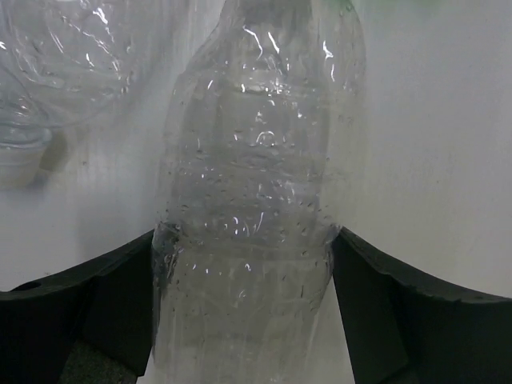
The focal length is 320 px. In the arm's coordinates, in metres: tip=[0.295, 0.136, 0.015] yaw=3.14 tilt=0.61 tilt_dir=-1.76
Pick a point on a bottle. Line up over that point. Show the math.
Bottle: at (246, 231)
Going straight down, the gripper lands at: (250, 230)
Offset right in the picture ≈ -0.003 m
Offset up in the picture ≈ 0.004 m
Picture right, in the arm's axes = (cos(yaw), sin(yaw)) = (cos(3.14), sin(3.14)) = (-1.000, 0.002)
Picture up, in the arm's axes = (-sin(yaw), cos(yaw)) = (-0.002, -1.000)
Move = offset right · picture right + offset up · picture up = -0.003 · (-1.000, 0.002) + 0.004 · (-0.002, -1.000) = (0.003, -0.004) m
Target = tip + move = (0.295, 0.136) + (0.003, -0.004) = (0.298, 0.132) m
Distance to move = √(0.003² + (-0.004)²) = 0.005 m
Lined up before the move (within 0.02 m)? 0.005 < 0.02, so yes
